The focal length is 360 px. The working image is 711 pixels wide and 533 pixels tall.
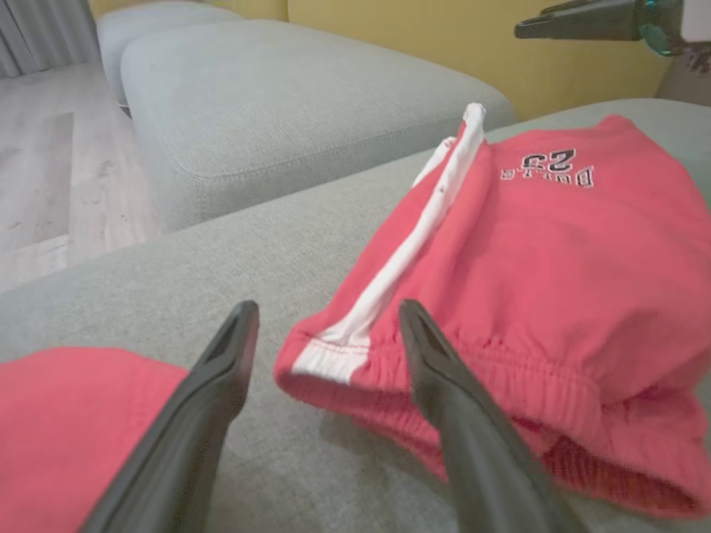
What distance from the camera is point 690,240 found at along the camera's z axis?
0.168 m

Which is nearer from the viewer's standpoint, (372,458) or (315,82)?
(372,458)

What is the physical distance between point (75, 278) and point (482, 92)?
1.991 feet

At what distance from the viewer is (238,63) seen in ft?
2.189

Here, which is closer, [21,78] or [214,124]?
[214,124]

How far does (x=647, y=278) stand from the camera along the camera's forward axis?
136mm

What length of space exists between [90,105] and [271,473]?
2.225 metres

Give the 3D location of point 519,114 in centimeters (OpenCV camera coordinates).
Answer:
(28.6, -26.6, 65.9)

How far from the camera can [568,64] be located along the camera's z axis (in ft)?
1.924

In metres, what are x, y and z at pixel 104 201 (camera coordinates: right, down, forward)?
(-0.743, -0.194, 1.016)

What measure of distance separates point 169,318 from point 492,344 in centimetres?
15.9

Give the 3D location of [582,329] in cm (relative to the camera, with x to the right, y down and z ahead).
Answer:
(6.5, 1.8, 10.7)

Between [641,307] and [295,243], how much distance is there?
7.05 inches

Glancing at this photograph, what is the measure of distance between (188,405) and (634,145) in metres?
0.301

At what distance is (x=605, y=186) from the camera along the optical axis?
0.756 feet

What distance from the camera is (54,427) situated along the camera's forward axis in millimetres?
84

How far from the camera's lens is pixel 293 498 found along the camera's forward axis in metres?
0.119

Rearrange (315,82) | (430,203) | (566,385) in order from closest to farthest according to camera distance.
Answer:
(566,385) < (430,203) < (315,82)

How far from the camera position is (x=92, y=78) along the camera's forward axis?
83.93 inches

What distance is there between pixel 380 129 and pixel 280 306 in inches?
14.87

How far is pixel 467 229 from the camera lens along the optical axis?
173 millimetres

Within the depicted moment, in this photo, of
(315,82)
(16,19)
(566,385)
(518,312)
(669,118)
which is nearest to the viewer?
(566,385)

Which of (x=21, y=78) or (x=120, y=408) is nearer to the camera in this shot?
(x=120, y=408)
